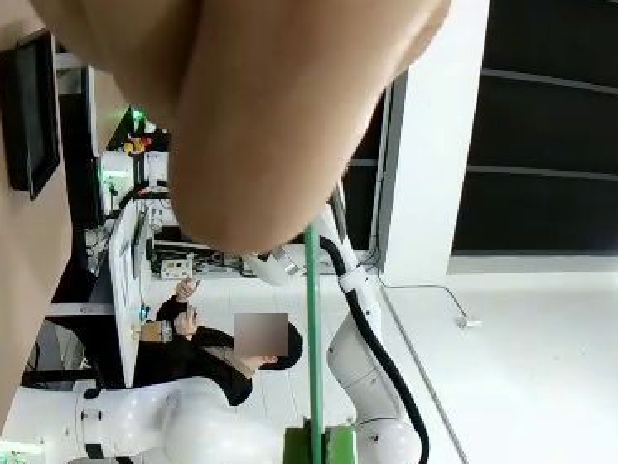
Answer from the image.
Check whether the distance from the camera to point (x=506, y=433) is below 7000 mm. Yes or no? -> Yes
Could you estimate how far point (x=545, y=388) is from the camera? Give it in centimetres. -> 405 cm.
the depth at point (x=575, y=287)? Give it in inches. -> Approximately 213 in.
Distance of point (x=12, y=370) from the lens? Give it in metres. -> The depth is 0.63 m.
